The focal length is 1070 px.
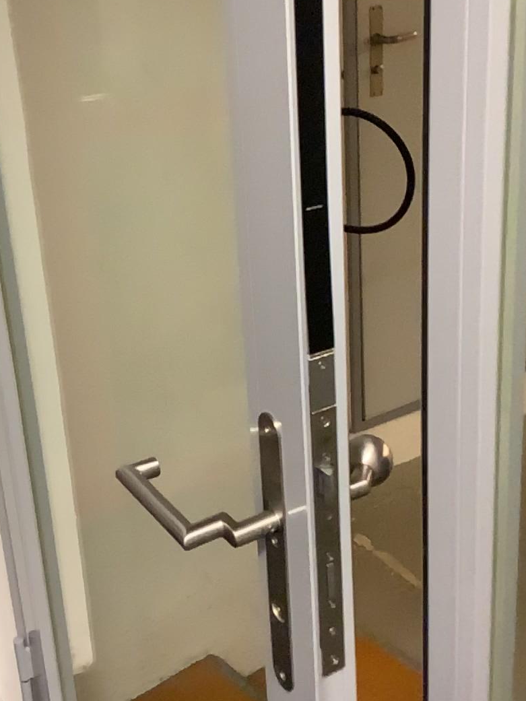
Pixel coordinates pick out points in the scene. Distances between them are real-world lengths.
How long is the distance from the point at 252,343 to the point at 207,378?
128 cm

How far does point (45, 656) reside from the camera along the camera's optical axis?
196 cm

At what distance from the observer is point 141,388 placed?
2.04 metres

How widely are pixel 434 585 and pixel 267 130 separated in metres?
0.46

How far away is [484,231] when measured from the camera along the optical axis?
839 millimetres

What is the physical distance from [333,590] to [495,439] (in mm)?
190

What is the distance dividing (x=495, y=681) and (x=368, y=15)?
6.91 ft

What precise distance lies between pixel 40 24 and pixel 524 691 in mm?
1882

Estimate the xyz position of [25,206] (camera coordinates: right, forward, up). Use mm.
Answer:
(-381, 1692, 230)

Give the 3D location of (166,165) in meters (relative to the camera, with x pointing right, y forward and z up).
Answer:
(-0.18, 1.94, 0.34)

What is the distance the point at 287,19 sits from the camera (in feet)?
2.49

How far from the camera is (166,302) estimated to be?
2.03 m

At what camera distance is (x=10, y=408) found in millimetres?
1758

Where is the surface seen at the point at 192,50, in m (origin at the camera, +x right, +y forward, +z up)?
(-0.13, 1.90, 0.54)

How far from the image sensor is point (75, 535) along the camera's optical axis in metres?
2.06

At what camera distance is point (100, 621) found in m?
2.17

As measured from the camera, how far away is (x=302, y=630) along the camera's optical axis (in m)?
0.97
